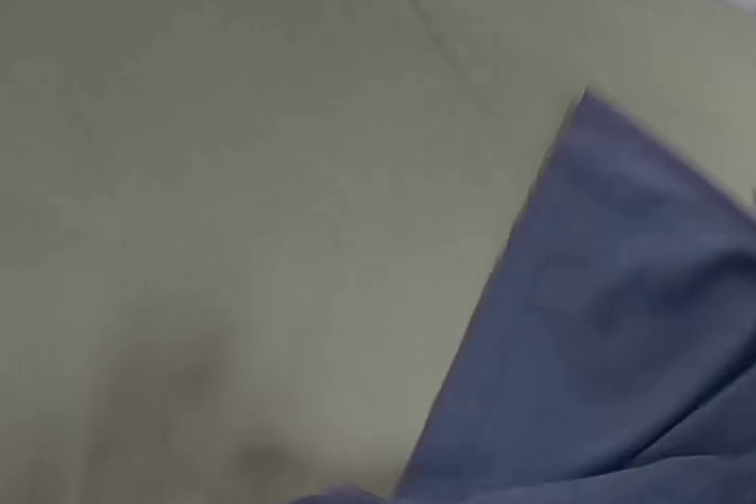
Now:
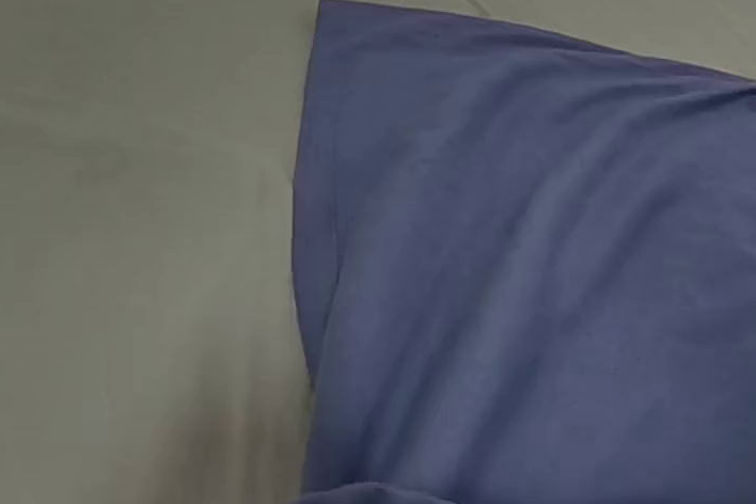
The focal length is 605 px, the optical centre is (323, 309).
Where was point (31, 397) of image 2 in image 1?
out of view
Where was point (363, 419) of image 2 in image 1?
out of view
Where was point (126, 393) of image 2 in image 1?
out of view
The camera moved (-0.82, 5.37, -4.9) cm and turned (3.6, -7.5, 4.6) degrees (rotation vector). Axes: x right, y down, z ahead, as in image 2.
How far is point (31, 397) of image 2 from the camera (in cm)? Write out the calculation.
Same point in image 1: out of view, so can't triangulate
Depth by eye ≈ 20.6 cm
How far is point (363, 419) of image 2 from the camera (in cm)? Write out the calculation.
Same point in image 1: out of view, so can't triangulate
Depth by eye ≈ 19.8 cm
